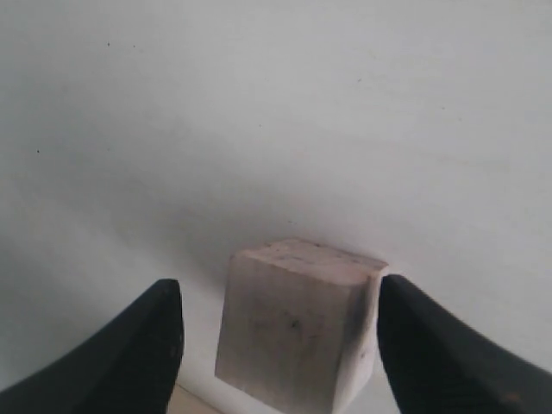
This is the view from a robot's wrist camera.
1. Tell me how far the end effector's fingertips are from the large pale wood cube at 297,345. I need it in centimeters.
1.1 centimeters
